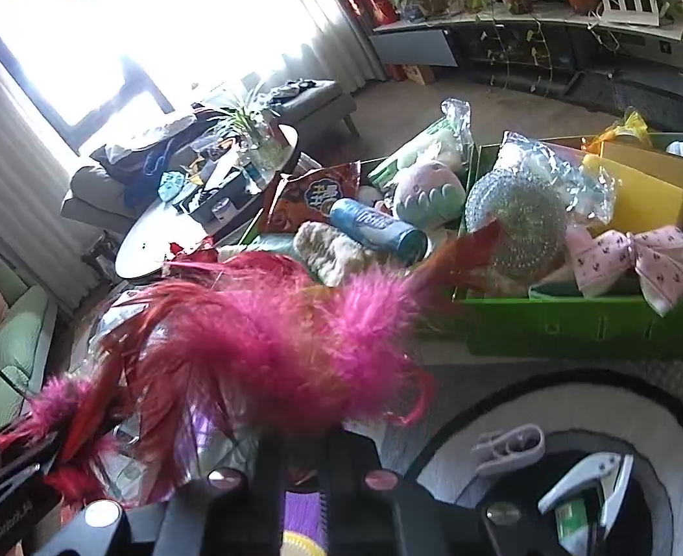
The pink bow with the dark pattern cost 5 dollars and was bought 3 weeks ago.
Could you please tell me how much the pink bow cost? 5 dollars
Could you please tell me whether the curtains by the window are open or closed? The curtains are open, letting bright light in.
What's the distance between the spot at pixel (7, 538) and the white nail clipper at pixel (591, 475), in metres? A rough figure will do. roughly 0.29 m
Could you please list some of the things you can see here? I can see feathers, green bins, a blue cylinder, a pink bow, a lilac clip, a white-handled tool, a round table and a potted plant.
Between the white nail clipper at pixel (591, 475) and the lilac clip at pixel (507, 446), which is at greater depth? the lilac clip
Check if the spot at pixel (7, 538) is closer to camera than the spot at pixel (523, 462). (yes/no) yes
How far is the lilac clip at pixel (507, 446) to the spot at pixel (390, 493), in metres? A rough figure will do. roughly 0.19 m
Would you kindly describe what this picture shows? A gripper is close to some pink and red feathers in a sunlit living room, with filled green bins, a cluttered table and a sofa beyond.
